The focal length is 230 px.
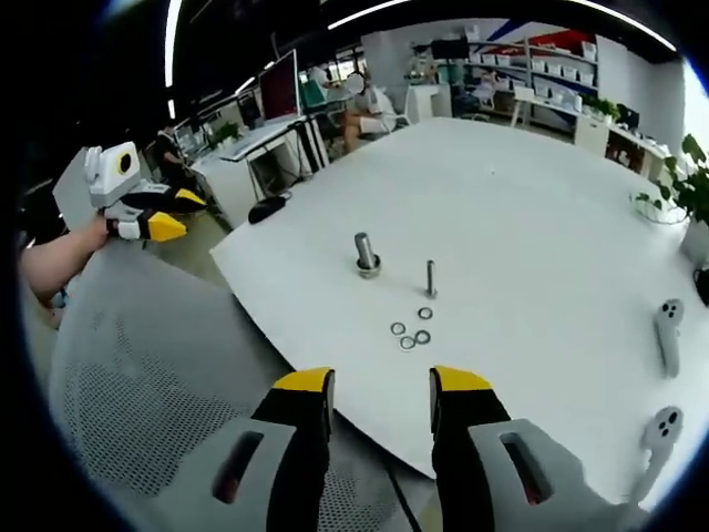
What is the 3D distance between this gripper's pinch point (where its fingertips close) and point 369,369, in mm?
135

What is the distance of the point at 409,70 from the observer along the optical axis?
3767mm

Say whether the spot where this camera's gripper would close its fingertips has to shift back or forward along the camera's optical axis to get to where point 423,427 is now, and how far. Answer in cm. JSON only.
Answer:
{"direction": "forward", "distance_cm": 6.3}

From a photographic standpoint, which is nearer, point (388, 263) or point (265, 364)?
point (265, 364)

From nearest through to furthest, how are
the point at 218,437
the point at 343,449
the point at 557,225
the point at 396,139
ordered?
the point at 218,437 → the point at 343,449 → the point at 557,225 → the point at 396,139

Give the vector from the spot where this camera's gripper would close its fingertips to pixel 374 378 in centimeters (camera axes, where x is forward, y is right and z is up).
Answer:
(11.1, -0.9, -6.7)

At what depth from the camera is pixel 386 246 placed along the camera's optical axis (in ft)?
1.27

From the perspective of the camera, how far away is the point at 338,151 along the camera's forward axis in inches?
117.40

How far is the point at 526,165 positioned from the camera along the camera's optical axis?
0.52 m

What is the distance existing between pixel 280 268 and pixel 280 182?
2.61 m

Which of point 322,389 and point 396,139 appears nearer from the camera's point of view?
point 322,389

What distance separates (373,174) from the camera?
601 mm

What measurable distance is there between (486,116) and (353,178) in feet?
14.96

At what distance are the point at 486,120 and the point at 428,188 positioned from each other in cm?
432.9

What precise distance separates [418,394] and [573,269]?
30.2cm

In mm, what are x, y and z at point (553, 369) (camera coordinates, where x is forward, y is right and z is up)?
(190, 205, -117)

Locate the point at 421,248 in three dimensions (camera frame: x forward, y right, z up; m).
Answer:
(0.366, 0.077, 0.029)

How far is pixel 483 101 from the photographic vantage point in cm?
331.7

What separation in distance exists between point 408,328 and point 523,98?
9.938 feet

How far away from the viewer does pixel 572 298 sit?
241mm

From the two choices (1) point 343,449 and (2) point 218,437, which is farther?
(1) point 343,449

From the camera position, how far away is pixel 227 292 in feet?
1.29

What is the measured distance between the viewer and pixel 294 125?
0.62 meters

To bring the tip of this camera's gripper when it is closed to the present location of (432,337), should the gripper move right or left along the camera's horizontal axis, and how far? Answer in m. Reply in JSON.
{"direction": "right", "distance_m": 0.058}

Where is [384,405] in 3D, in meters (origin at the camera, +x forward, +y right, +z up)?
(0.215, 0.012, -0.144)

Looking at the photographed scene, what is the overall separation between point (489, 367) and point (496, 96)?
527.7cm

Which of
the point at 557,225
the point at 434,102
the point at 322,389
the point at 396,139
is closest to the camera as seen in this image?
the point at 322,389
